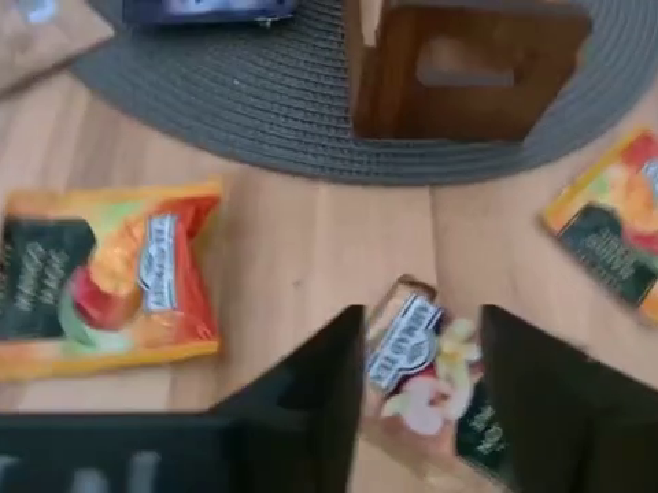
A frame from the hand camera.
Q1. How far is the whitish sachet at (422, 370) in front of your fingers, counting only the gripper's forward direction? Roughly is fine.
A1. 4 centimetres along the approach axis.

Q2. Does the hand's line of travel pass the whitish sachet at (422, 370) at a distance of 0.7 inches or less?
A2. No

